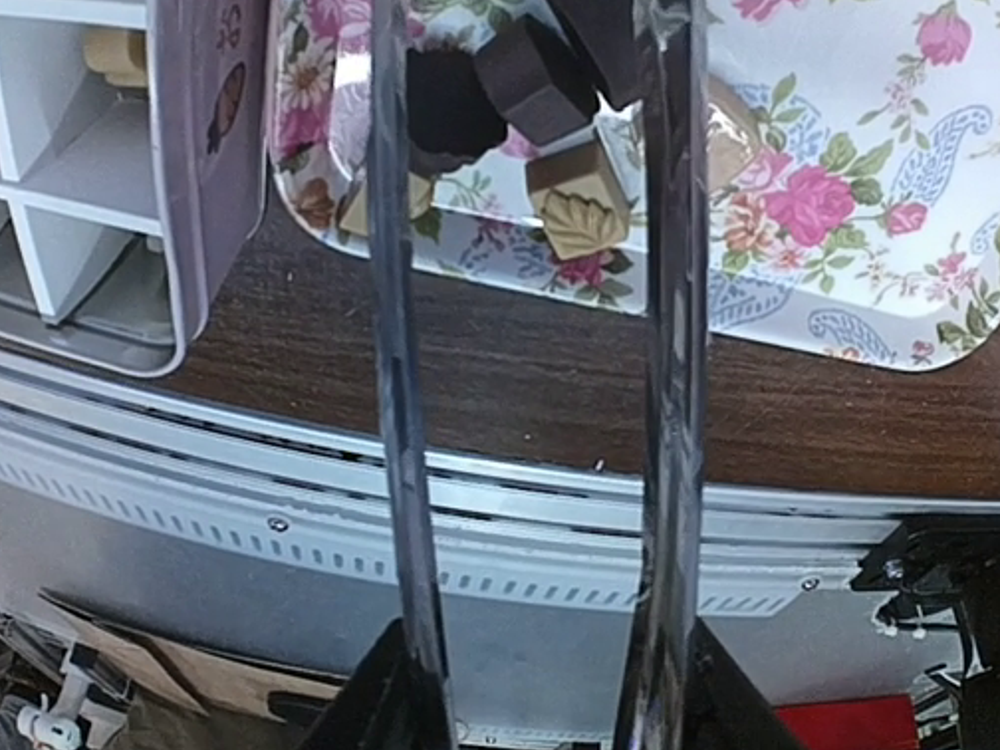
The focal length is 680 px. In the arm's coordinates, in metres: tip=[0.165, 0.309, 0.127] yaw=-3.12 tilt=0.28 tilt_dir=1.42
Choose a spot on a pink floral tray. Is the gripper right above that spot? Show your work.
Pink floral tray: pixel (951, 84)
Where the gripper would land: (560, 258)
Offset right in the image ≈ 0.099 m
Offset up in the image ≈ 0.047 m
Image right, in the arm's axes = (cos(yaw), sin(yaw)) = (cos(-3.12), sin(-3.12)) = (-1.000, -0.022)
Image up, in the arm's axes = (-sin(yaw), cos(yaw)) = (0.022, -1.000)
Move = offset right × image right + offset up × image up = 0.099 × (-1.000, -0.022) + 0.047 × (0.022, -1.000) = (-0.098, -0.049) m
Goal = tip + move = (0.165, 0.309) + (-0.098, -0.049) = (0.067, 0.260) m
Length of the move = √((-0.098)² + (-0.049)²) = 0.110 m
Lined up (within 0.02 m)? 0.110 ≥ 0.02, so no
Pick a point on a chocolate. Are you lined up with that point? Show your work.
Chocolate: pixel (536, 84)
Where the gripper would land: (560, 258)
Offset right in the image ≈ -0.004 m
Offset up in the image ≈ 0.050 m
Image right, in the arm's axes = (cos(yaw), sin(yaw)) = (cos(-3.12), sin(-3.12)) = (-1.000, -0.022)
Image up, in the arm's axes = (-sin(yaw), cos(yaw)) = (0.022, -1.000)
Move = offset right × image right + offset up × image up = -0.004 × (-1.000, -0.022) + 0.050 × (0.022, -1.000) = (0.005, -0.050) m
Goal = tip + move = (0.165, 0.309) + (0.005, -0.050) = (0.170, 0.259) m
Length of the move = √(0.005² + (-0.050)²) = 0.050 m
Lined up (within 0.02 m)? 0.050 ≥ 0.02, so no
